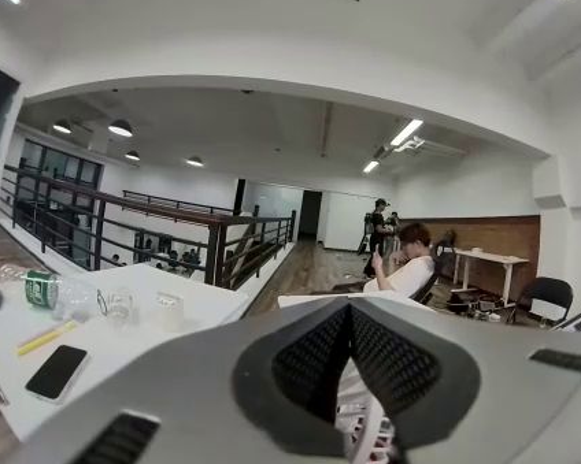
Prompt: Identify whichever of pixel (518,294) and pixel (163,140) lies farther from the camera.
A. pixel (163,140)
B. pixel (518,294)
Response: A

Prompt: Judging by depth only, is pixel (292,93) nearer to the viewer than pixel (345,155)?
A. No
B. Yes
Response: B

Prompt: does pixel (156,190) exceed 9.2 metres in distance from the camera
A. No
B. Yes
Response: A

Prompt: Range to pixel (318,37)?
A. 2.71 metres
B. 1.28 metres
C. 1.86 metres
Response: B

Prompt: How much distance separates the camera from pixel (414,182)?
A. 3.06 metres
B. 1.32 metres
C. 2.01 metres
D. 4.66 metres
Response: D

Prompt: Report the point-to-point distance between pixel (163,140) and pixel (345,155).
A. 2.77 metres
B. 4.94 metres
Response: B

